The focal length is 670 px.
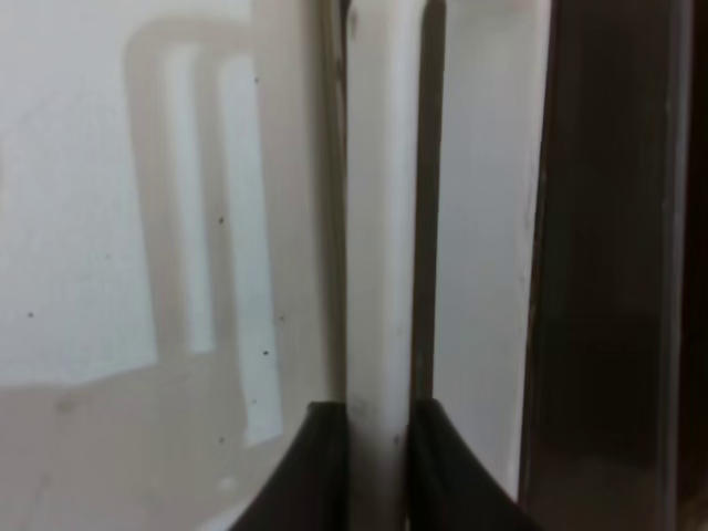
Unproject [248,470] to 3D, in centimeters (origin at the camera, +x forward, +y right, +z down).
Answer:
(16.9, -2.7, 5.1)

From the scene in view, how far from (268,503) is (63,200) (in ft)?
0.246

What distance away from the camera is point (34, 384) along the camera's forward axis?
0.131 metres

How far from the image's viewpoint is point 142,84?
0.443ft

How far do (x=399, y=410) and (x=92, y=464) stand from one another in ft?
0.248

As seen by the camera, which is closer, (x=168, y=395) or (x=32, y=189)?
(x=32, y=189)

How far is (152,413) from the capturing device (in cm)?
14.9

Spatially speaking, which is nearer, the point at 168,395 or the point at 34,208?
the point at 34,208

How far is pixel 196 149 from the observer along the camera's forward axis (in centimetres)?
14.5

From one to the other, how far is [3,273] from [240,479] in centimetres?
7.6

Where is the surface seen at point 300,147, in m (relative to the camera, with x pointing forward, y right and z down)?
(0.164, -0.014, -0.029)

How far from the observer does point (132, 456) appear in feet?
0.484

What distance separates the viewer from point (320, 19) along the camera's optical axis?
0.525ft

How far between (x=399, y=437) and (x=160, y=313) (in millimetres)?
67

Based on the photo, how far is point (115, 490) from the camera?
14.6 centimetres

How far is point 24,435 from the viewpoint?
5.17 inches

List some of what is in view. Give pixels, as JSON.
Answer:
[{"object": "white handle bar", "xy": [382, 221]}]
